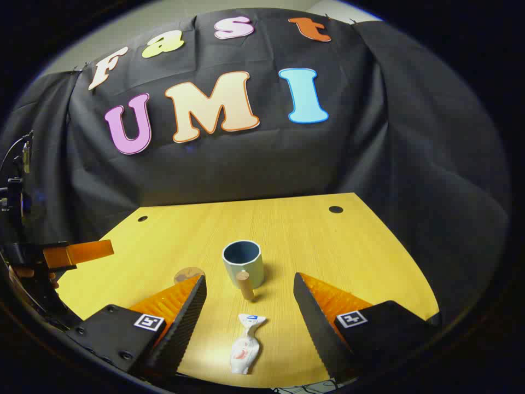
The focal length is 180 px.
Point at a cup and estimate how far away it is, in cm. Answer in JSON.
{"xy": [243, 250], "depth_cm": 36.0}
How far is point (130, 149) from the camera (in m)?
0.66
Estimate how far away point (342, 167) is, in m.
0.67
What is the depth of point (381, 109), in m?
0.49
